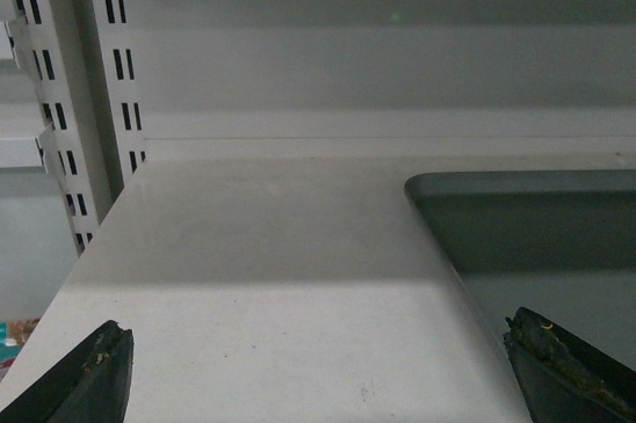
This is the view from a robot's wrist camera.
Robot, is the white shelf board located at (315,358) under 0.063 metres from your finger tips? No
